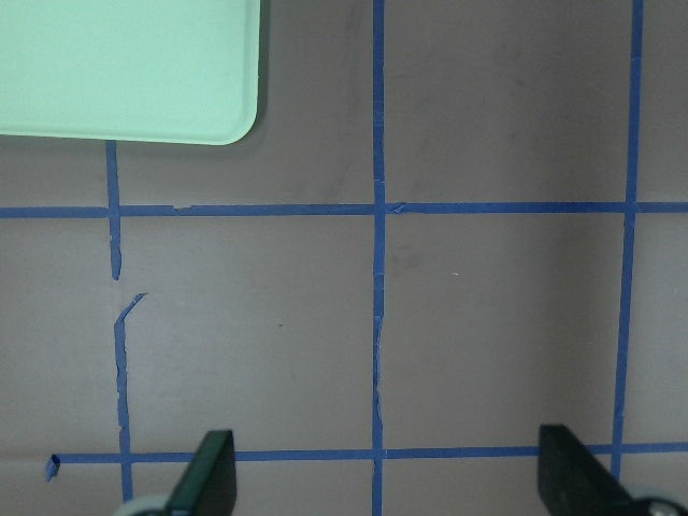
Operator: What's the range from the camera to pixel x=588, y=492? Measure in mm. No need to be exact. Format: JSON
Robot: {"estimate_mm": 115}
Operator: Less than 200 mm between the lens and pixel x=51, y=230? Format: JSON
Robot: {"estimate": false}
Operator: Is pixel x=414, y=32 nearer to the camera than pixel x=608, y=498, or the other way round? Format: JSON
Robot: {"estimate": "pixel x=608, y=498"}
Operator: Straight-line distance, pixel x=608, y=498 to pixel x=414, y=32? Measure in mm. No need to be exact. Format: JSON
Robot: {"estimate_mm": 423}
